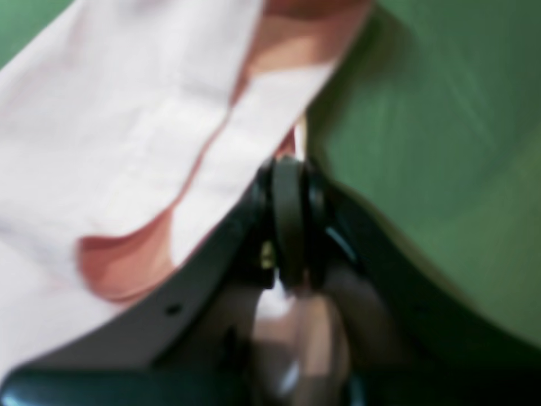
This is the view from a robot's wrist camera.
- From the camera's point of view, which is nearer: the point at (242, 18) or the point at (498, 321)?
- It looks like the point at (498, 321) is nearer.
- distance the point at (33, 129) and the point at (10, 328)
I need it in cm.
- They're about 9.6cm apart.
- hey which is further back, the point at (359, 225) or the point at (33, 129)
- Probably the point at (33, 129).
